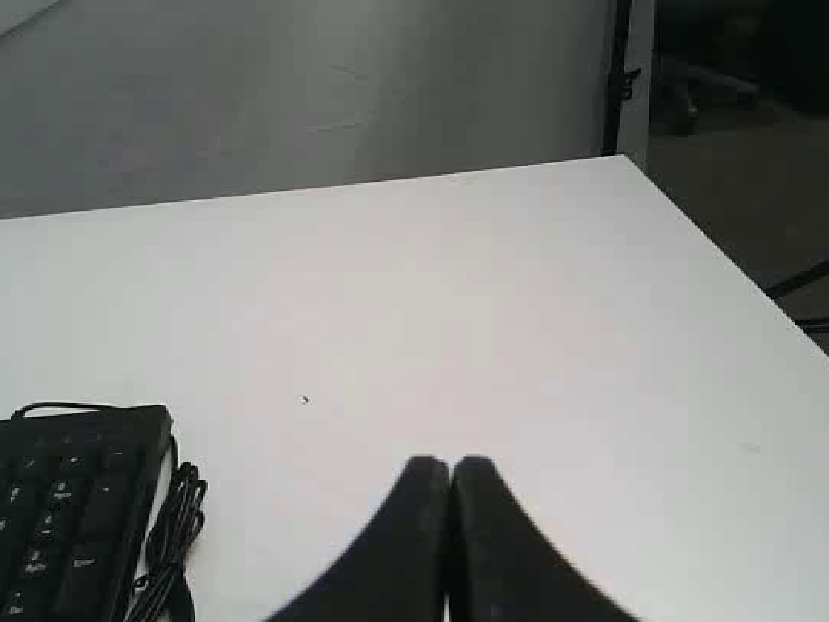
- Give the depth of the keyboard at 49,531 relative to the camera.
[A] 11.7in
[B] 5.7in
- A
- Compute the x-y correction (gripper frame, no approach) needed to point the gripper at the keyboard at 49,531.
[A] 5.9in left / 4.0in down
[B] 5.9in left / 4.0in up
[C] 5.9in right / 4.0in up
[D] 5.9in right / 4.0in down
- A
